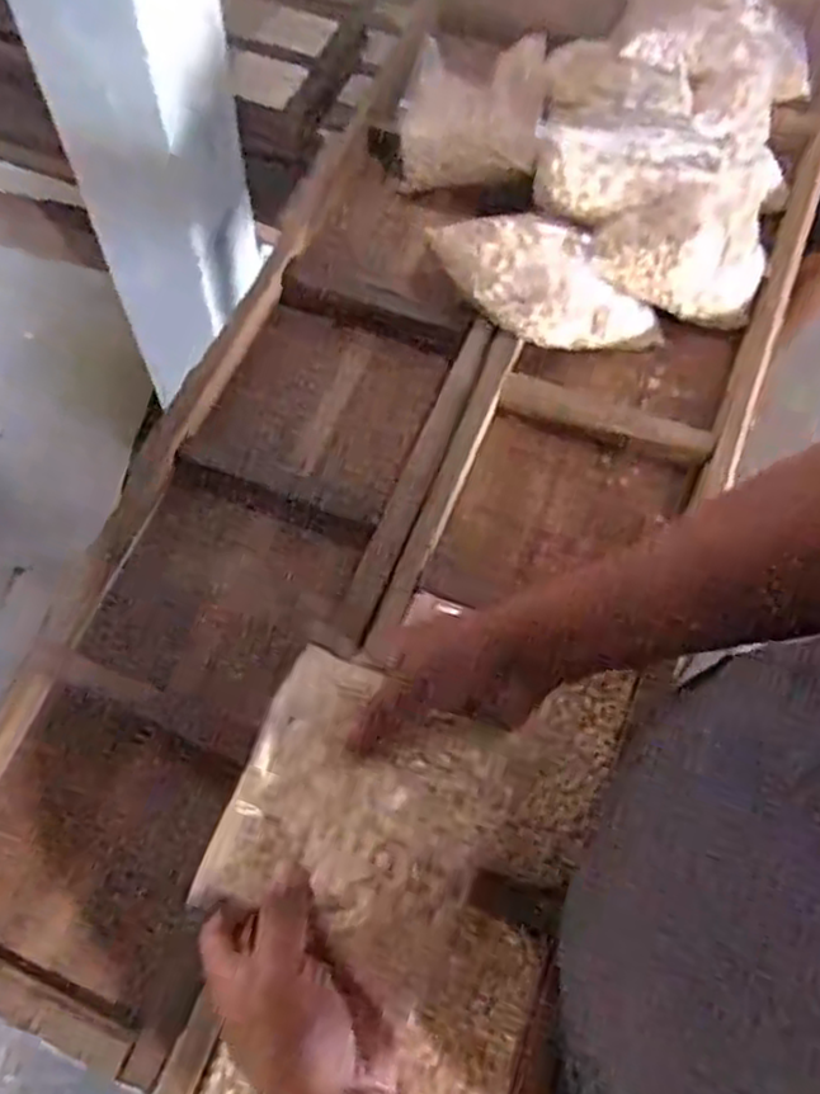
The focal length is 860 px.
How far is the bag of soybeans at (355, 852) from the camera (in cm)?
50.8
